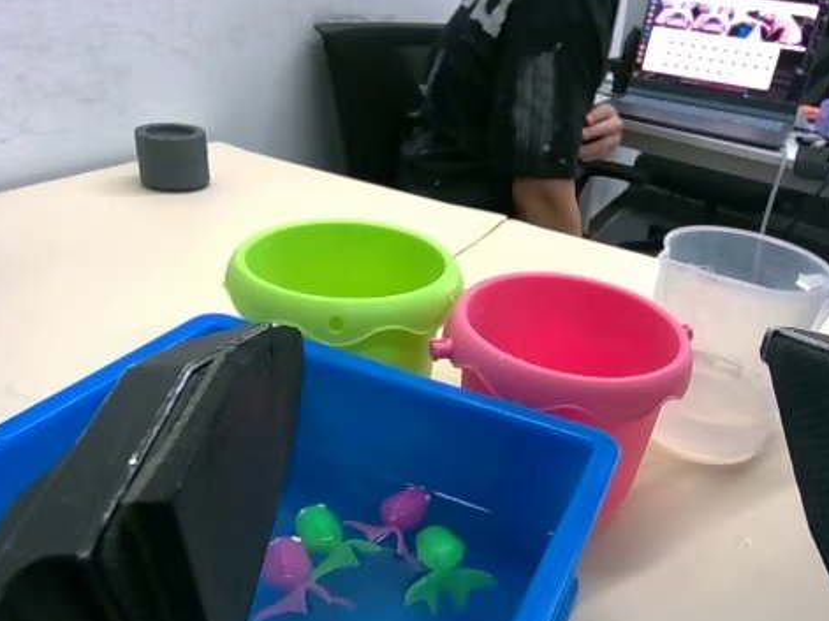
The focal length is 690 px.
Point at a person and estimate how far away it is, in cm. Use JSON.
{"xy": [514, 81], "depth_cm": 93.9}
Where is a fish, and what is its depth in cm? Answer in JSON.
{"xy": [405, 509], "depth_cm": 30.4}
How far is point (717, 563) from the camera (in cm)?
33.1
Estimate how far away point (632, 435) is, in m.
0.32
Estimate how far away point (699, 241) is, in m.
0.43
